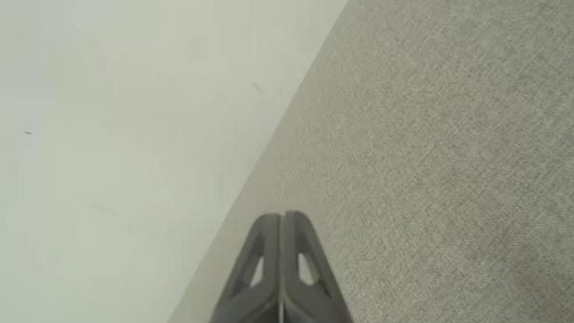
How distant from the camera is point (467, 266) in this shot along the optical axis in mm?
193

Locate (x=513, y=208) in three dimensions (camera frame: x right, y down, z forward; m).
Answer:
(0.093, 0.019, 0.184)

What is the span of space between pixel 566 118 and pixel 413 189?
0.276 ft

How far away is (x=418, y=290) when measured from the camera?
21.2 centimetres

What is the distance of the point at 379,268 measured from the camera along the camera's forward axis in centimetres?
24.3

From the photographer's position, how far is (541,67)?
0.201 metres

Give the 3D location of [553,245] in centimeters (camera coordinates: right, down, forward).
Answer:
(9.8, 3.0, 16.2)

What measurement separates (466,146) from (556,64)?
5.1 cm

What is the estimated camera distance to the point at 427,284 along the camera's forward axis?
0.684 feet

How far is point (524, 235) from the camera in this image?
17.4 cm

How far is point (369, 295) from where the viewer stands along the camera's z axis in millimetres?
241

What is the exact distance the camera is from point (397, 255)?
0.769 ft

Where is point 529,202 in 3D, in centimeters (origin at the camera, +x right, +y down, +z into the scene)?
(9.7, 1.6, 17.9)

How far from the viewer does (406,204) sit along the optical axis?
9.68 inches
